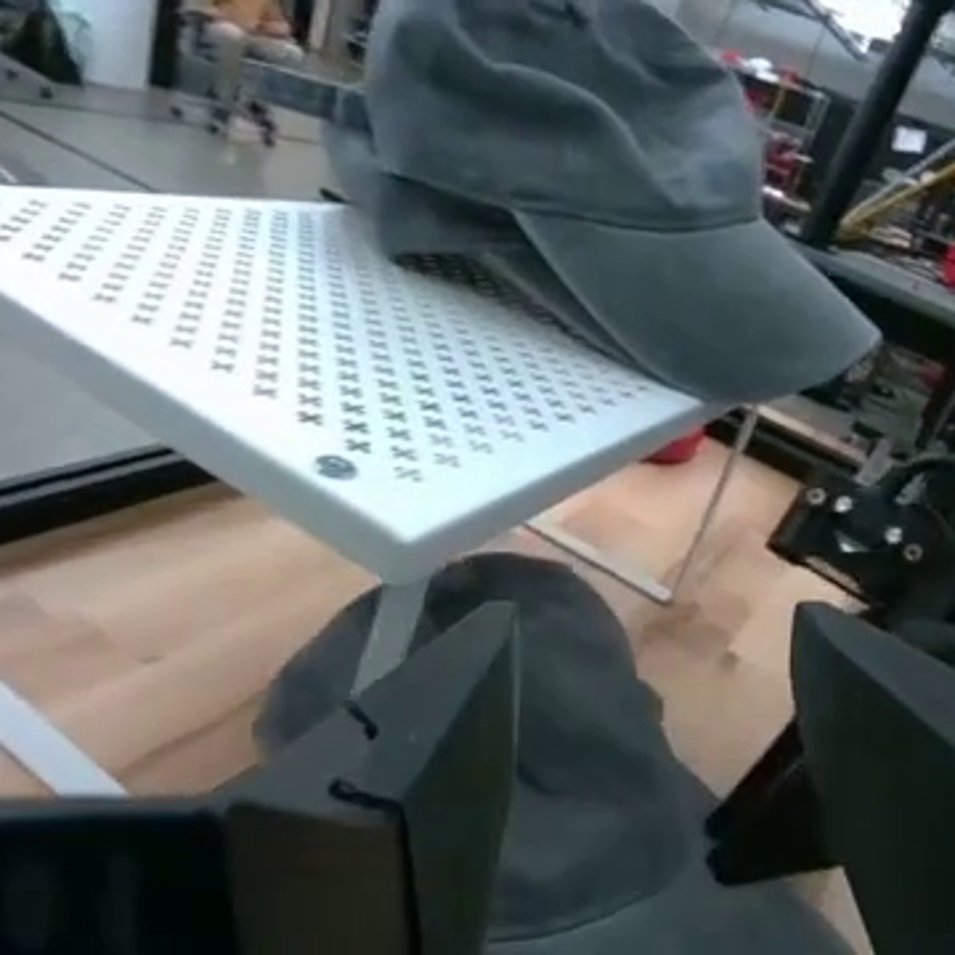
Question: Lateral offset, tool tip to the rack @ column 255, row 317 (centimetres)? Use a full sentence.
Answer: The off-center distance of the rack @ column 255, row 317 from the gripper centerline is 10.4 cm to the left.

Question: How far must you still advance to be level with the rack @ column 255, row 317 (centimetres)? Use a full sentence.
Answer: Counting only the direction the gripper points, the rack @ column 255, row 317 is ahead of the jaw tips by 15.0 cm.

